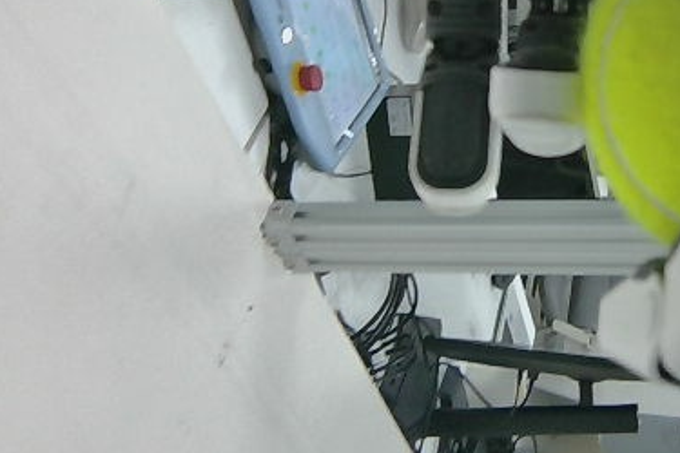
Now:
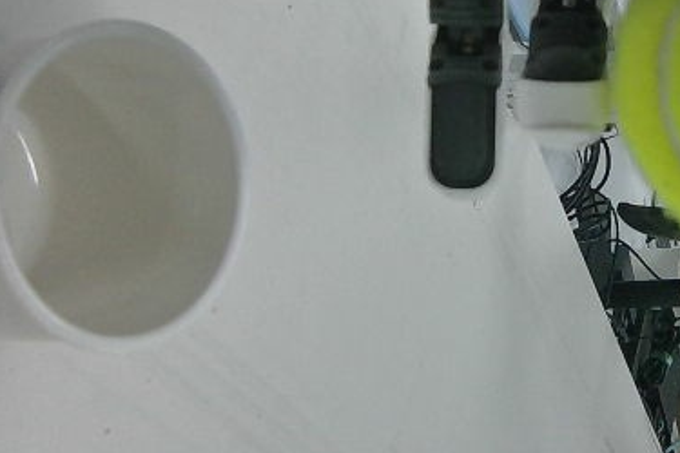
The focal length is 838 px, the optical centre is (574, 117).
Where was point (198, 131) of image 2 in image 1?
out of view
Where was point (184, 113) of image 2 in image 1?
out of view
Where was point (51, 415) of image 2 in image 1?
out of view
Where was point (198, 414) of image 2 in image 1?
out of view
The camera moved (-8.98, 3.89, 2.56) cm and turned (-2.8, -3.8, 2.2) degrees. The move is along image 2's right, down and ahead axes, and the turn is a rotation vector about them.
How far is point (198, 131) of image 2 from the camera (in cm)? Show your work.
Same point in image 1: out of view, so can't triangulate
Estimated depth ≈ 30.4 cm
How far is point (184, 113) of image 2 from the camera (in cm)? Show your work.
Same point in image 1: out of view, so can't triangulate
Estimated depth ≈ 30.2 cm
